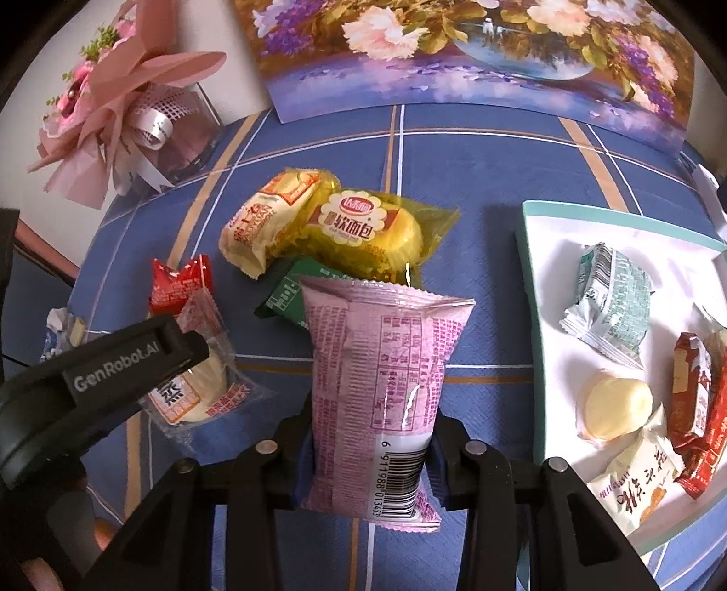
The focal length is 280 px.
Question: So is the pink packet at (381, 377) further from the camera than 10 centimetres, would you say? Return a boolean.
Answer: False

Question: Is pixel (415, 308) nearer to the point the photo was taken from than pixel (398, 271)? Return a boolean.
Answer: True

Question: Estimate the distance from the camera to pixel (513, 430).
Answer: Approx. 12.7 centimetres.

